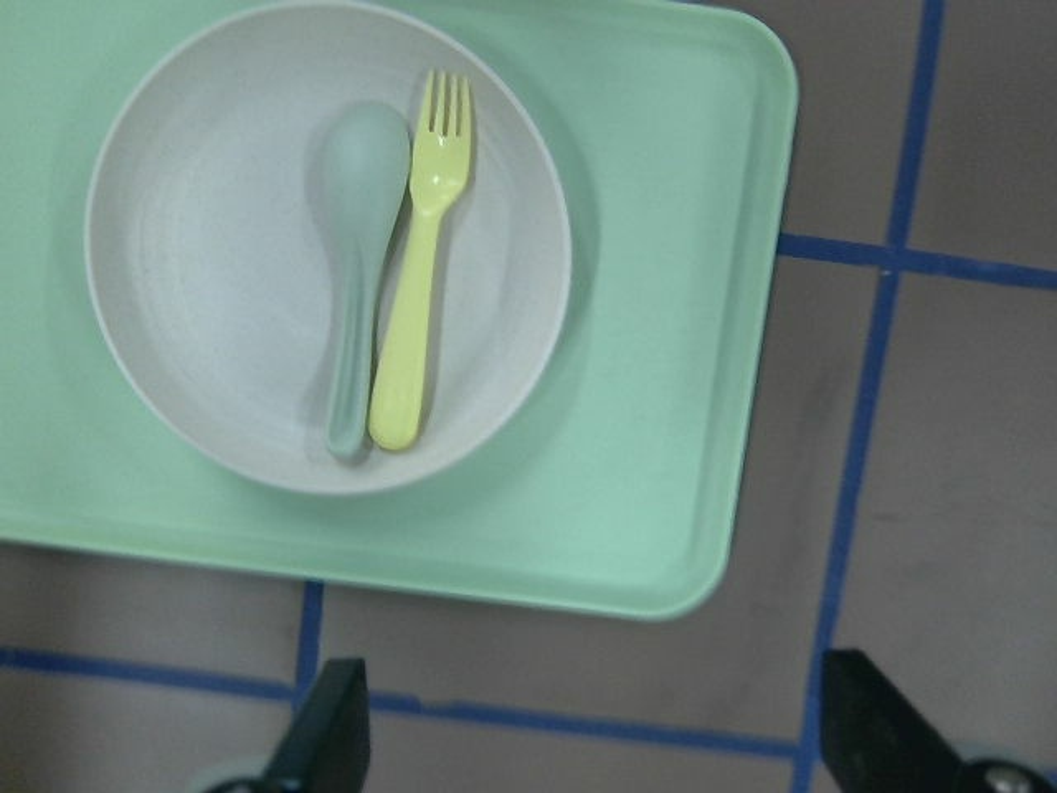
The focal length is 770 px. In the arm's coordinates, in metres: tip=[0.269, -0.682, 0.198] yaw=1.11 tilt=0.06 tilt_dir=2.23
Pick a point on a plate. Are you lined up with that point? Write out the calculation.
Plate: pixel (210, 268)
Going straight down, the gripper lands at: (550, 504)
Error right in the picture ~ -0.148 m
Error up in the picture ~ 0.111 m
Picture right, in the arm's axes = (cos(yaw), sin(yaw)) = (cos(1.11), sin(1.11)) = (0.445, 0.896)
Picture up, in the arm's axes = (-sin(yaw), cos(yaw)) = (-0.896, 0.445)
Move = error right * picture right + error up * picture up = -0.148 * (0.445, 0.896) + 0.111 * (-0.896, 0.445) = (-0.165, -0.083) m
New position = tip + move = (0.269, -0.682) + (-0.165, -0.083) = (0.104, -0.765) m
Length of the move = sqrt((-0.165)**2 + (-0.083)**2) = 0.185 m
Lined up (within 0.02 m)? 0.185 >= 0.02, so no
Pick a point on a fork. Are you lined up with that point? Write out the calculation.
Fork: pixel (441, 152)
Going straight down, the gripper lands at: (550, 504)
Error right in the picture ~ -0.044 m
Error up in the picture ~ 0.156 m
Picture right, in the arm's axes = (cos(yaw), sin(yaw)) = (cos(1.11), sin(1.11)) = (0.445, 0.896)
Picture up, in the arm's axes = (-sin(yaw), cos(yaw)) = (-0.896, 0.445)
Move = error right * picture right + error up * picture up = -0.044 * (0.445, 0.896) + 0.156 * (-0.896, 0.445) = (-0.159, 0.030) m
New position = tip + move = (0.269, -0.682) + (-0.159, 0.030) = (0.110, -0.652) m
Length of the move = sqrt((-0.159)**2 + 0.030**2) = 0.162 m
Lined up (within 0.02 m)? 0.162 >= 0.02, so no
